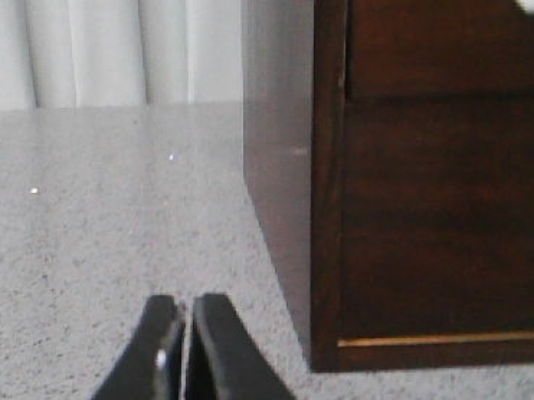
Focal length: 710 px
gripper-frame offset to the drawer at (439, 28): 10 centimeters to the right, 2 centimeters up, 16 centimeters forward
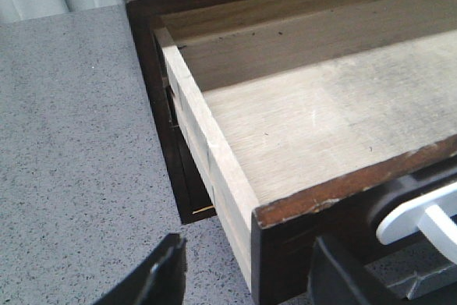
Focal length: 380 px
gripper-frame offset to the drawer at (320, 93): 6 centimeters to the right, 1 centimeter up, 19 centimeters forward
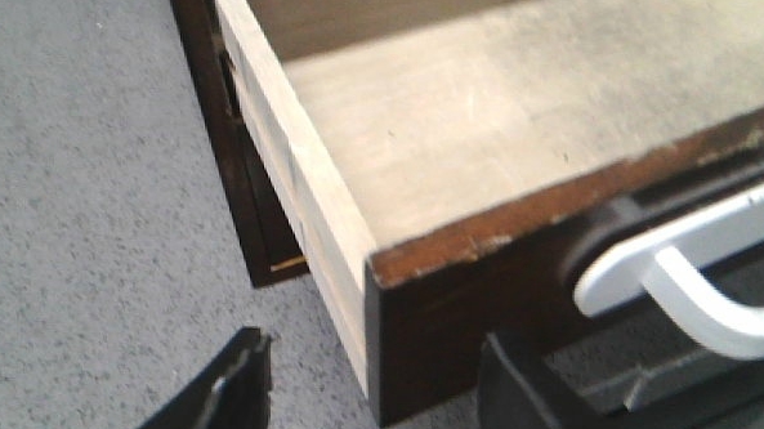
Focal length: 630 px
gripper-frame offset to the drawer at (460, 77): 4 centimeters to the right, 2 centimeters up, 19 centimeters forward
